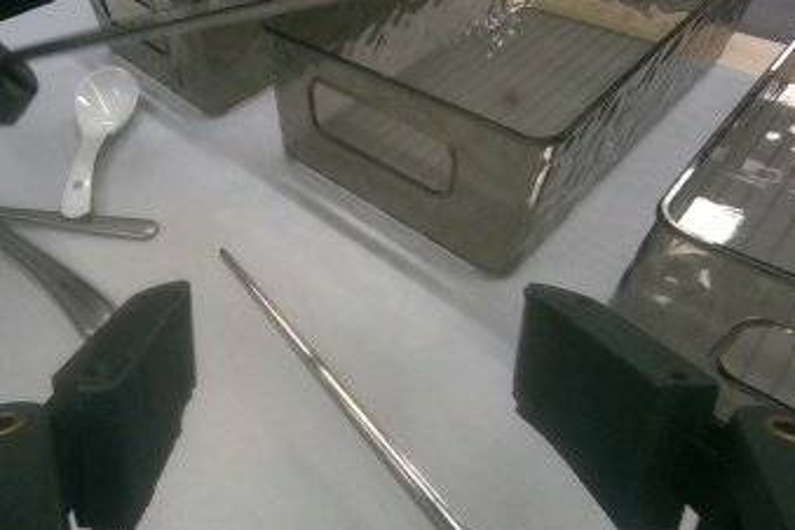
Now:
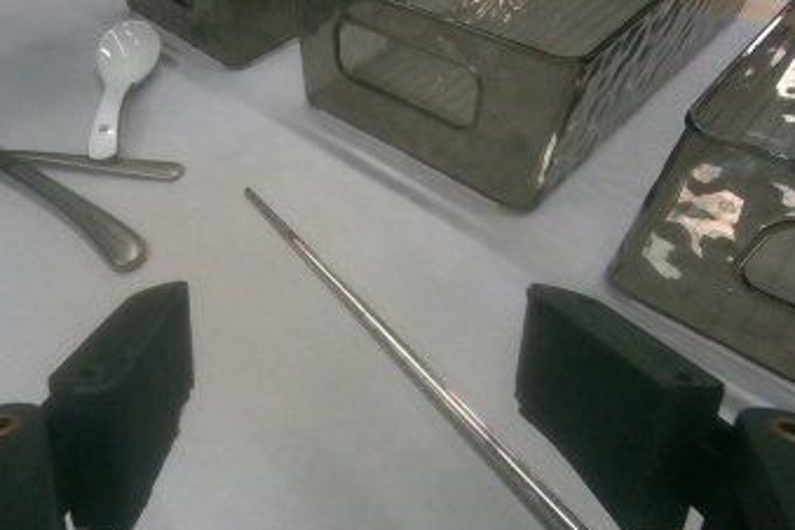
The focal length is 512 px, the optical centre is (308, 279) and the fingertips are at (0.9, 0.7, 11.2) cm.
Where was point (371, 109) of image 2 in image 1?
[347, 165]
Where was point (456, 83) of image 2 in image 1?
[428, 149]
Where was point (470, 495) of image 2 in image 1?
out of view
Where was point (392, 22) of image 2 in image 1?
[364, 88]
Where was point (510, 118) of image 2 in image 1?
[485, 187]
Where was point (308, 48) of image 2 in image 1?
[284, 102]
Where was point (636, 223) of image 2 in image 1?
[615, 298]
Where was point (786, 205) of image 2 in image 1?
[756, 304]
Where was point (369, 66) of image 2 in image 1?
[344, 122]
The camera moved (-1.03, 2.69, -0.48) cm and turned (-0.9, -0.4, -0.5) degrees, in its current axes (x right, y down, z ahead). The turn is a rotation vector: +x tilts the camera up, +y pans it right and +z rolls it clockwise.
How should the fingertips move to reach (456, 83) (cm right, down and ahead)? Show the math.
In image 1: (428, 149)
Lens distortion: small
With the camera's turn undone = (428, 149) rotated by (0.9, 0.4, 0.5) degrees = (433, 141)
Parallax in y = 141 − 83 = 58 px
Pixels from centre = 141 − 279 = -138 px
Depth = (focal length × move down − pixels from centre × move ahead) ÷ parallax = (512 × 2.69 − (-138) × (-0.48)) ÷ 58 = (1377.28 − 66.24) ÷ 58 = 1311.04 ÷ 58 = 22.6 cm
Right of the camera = (x − centre x) × depth ÷ focal length = (456 − 308) × 22.6 ÷ 512 = 6.5 cm
Down from the camera = (y − centre y) × depth ÷ focal length = (83 − 279) × 22.6 ÷ 512 = -8.7 cm
Offset = (right, down, depth) − fingertips = (6.5, -8.7, 22.6) − (0.9, 0.7, 11.2) = (5.6, -9.4, 11.4) cm
Between the fingers? no
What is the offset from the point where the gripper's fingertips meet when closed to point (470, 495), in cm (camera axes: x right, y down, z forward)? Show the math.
In image 1: out of view, so can't triangulate
Depth ≈ 16.4 cm
Right of the camera = (x − centre x) × depth ÷ focal length = (470 − 308) × 16.4 ÷ 512 = 5.2 cm
Down from the camera = (y − centre y) × depth ÷ focal length = (495 − 279) × 16.4 ÷ 512 = 6.9 cm
Offset = (right, down, depth) − fingertips = (5.2, 6.9, 16.4) − (0.9, 0.7, 11.2) = (4.3, 6.2, 5.2) cm
Between the fingers? no
